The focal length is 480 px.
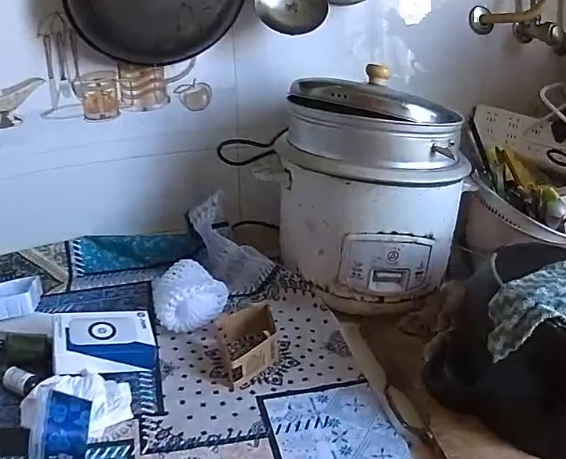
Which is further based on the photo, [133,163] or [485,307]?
[133,163]

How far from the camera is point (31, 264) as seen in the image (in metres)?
0.673

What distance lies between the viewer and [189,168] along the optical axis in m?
0.718

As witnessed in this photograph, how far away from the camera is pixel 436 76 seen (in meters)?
0.759

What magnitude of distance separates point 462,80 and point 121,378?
710 mm

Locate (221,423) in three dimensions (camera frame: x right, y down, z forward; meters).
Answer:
(-0.058, 0.188, 0.440)

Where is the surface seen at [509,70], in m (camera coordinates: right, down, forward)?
(0.415, -0.308, 0.787)

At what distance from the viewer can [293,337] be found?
0.575m

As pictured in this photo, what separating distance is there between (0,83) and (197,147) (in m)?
0.308

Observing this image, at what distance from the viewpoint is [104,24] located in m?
0.546

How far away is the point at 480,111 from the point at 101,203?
25.11 inches

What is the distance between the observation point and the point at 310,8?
595 millimetres

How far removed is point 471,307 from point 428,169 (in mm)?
161

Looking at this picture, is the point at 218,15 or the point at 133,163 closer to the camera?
the point at 218,15

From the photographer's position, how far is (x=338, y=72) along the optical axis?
2.360 ft

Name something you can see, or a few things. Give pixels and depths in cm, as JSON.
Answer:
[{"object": "black pot", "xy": [555, 358], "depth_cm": 36.4}]

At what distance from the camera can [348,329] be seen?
0.591 m

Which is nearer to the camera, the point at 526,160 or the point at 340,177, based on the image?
the point at 340,177
